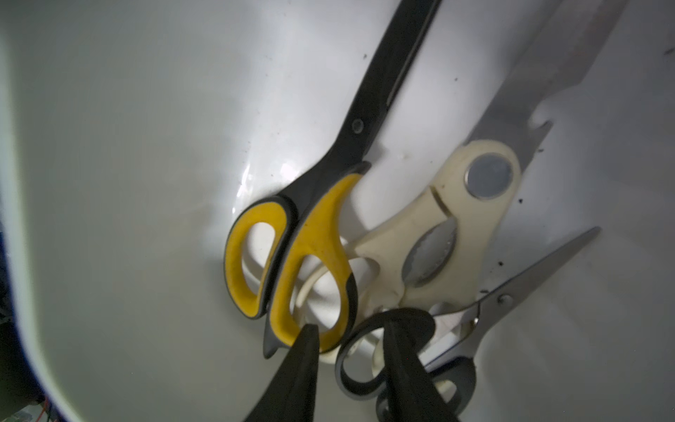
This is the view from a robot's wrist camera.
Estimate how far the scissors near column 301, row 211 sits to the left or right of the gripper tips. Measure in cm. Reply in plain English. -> I need to move sideways to line up with the scissors near column 301, row 211, and the move is 1.7 centimetres to the left.
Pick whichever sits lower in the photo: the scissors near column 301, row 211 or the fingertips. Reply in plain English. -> The fingertips are lower in the photo.
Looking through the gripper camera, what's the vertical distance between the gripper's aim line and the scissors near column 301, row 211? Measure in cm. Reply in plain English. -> In the tool frame, the up-or-down offset from the tool line to the scissors near column 301, row 211 is 4.1 centimetres up.
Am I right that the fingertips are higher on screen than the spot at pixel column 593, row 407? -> Yes.
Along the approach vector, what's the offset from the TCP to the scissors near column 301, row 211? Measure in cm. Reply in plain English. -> Only counting the approach direction, the scissors near column 301, row 211 is forward of the fingertip plane by 2.9 centimetres.
